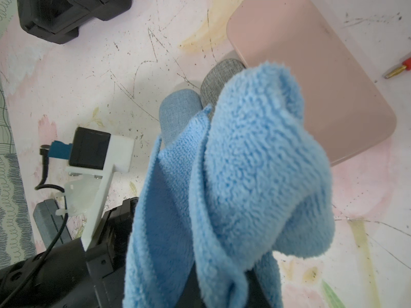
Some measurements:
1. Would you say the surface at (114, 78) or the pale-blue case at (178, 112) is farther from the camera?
The surface at (114, 78).
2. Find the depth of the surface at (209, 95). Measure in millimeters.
188 millimetres.
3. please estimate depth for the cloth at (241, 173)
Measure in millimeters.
59 millimetres.
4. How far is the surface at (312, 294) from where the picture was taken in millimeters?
183 millimetres.
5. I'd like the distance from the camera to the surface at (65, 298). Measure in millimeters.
144 millimetres.
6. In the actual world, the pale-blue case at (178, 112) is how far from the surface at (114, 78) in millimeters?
190 millimetres.
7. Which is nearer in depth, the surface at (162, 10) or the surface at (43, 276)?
The surface at (43, 276).
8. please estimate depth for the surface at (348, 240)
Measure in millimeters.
161 millimetres.
